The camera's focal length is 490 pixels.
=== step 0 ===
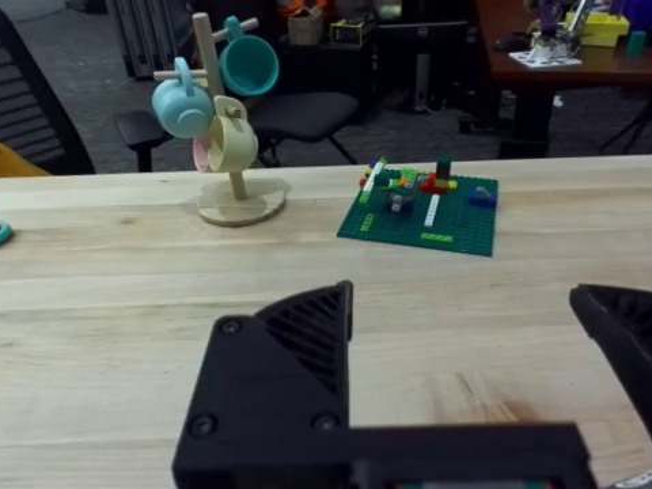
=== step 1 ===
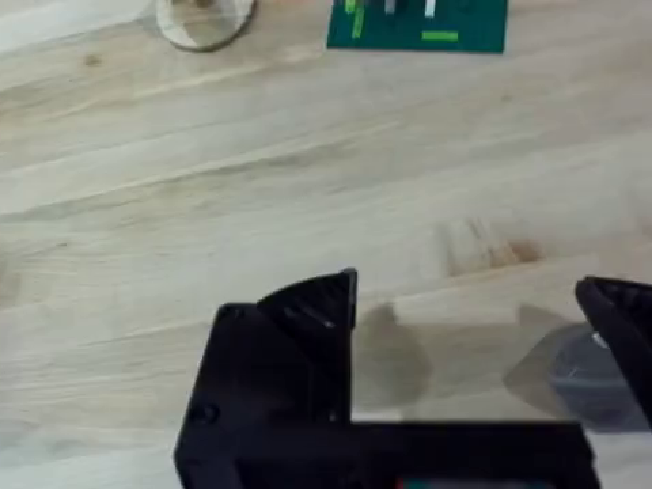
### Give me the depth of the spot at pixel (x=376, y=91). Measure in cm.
44.6 centimeters.

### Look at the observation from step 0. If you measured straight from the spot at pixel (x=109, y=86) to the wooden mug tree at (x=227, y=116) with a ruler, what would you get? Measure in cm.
382.2 centimeters.

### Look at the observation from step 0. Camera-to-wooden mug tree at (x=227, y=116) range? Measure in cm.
49.0 centimeters.

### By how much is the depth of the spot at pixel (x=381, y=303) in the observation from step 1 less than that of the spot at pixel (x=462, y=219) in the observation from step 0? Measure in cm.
13.7 centimeters.

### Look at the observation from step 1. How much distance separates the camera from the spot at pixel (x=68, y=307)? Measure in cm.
45.5 centimeters.

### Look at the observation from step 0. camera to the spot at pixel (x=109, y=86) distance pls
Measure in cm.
383.1 centimeters.

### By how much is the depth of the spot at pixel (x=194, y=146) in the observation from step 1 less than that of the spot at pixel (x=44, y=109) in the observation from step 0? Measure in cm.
90.3 centimeters.

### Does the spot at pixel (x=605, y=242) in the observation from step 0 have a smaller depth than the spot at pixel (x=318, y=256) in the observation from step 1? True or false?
False.

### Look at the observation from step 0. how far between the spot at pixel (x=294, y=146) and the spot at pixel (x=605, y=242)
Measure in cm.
247.5 centimeters.

